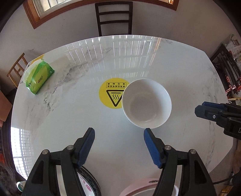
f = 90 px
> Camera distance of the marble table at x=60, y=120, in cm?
23.7 cm.
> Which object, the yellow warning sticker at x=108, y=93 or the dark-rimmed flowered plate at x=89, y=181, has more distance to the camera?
The yellow warning sticker.
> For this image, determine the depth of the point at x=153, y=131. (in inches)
8.9 in.
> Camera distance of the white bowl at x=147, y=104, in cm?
24.9 cm.
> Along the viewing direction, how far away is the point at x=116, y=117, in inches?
9.5 in.
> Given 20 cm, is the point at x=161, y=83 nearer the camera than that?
No.
